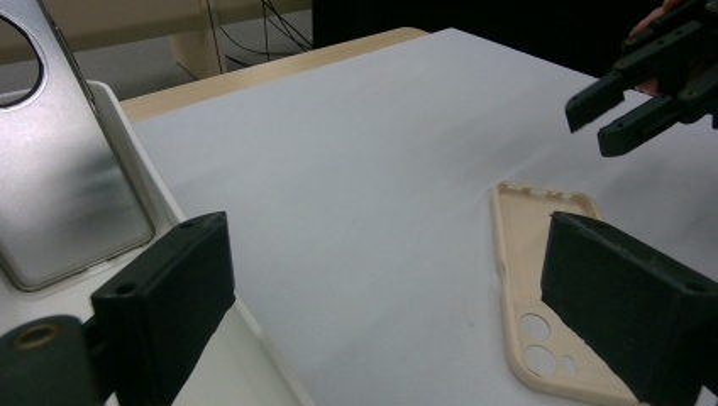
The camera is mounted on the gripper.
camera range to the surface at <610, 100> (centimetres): 25.0
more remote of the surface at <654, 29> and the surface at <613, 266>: surface at <654, 29>
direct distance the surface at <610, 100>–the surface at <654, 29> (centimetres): 5.0
